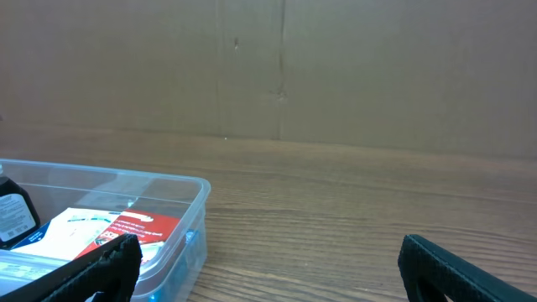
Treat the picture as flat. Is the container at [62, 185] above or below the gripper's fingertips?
above
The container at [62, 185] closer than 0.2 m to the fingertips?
no
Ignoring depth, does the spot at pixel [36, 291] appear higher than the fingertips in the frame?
no
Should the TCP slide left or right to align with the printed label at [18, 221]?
left
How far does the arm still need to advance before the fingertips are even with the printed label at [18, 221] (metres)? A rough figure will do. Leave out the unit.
0.20
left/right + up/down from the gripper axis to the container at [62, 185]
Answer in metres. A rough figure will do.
left 0.26 and down 0.12
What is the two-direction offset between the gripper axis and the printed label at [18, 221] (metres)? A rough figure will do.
left 0.31 and down 0.15
